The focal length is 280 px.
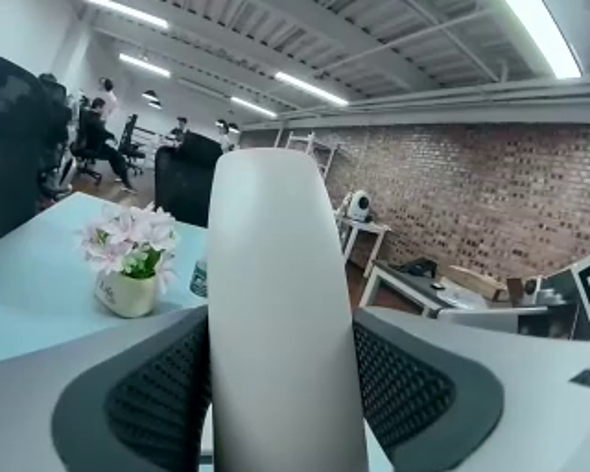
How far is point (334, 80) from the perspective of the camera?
4786mm

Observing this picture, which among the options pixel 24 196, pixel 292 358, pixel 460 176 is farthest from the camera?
pixel 460 176

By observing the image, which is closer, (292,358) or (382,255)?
(292,358)

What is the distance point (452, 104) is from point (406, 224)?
6.476 feet

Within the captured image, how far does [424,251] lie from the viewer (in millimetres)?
3982

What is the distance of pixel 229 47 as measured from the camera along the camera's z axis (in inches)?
150.42

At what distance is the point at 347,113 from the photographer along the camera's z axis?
5471 millimetres

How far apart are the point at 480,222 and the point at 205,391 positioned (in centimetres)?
409.5

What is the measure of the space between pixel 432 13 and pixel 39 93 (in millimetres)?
2843

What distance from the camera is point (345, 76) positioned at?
4451 millimetres

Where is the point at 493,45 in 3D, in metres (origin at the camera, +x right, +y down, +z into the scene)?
(2.251, -1.965, 2.228)

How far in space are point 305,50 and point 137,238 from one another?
467.7 cm

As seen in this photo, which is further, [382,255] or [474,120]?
[382,255]

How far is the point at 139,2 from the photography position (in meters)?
2.895

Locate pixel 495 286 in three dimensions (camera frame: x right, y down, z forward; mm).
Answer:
(1321, 391, 1686)

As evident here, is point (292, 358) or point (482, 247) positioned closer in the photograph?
point (292, 358)

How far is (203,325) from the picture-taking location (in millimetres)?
96

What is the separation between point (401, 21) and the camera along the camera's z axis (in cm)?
247.2

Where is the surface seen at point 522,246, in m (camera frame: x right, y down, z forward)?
(2.675, 0.245, 2.851)

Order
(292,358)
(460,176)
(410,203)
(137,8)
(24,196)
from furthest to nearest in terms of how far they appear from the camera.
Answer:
1. (410,203)
2. (460,176)
3. (137,8)
4. (24,196)
5. (292,358)

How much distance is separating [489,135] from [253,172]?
4.476 m

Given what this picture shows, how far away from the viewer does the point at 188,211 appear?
1.637 metres

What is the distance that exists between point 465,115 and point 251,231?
4441 millimetres
